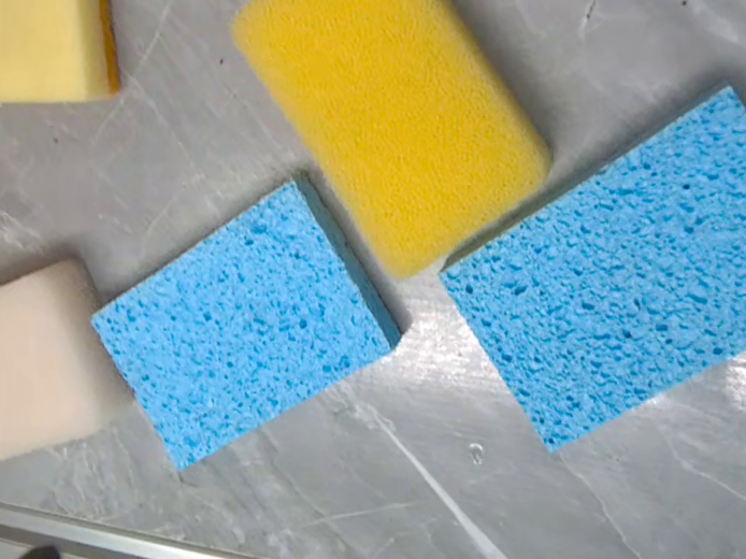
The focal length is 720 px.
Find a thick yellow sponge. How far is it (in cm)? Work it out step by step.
Position in the image: (353, 39)
Edge pixels: (305, 142), (470, 34)
Size in the image = √((470 − 305)² + (142 − 34)²) = 197 px
Real size ≈ 7.4 cm
Depth = focal length × real size / size in the image = 720 × 7.4 / 197 = 27.0 cm
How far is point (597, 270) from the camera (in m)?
0.262
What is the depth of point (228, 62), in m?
0.303
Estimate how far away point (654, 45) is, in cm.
25.8
